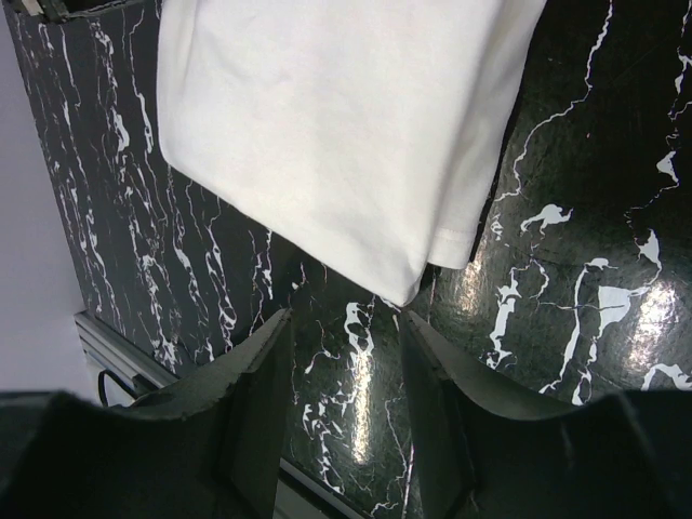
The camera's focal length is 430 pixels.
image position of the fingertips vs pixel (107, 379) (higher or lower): higher
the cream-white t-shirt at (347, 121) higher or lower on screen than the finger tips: higher
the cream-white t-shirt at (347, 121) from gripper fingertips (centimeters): 11.2
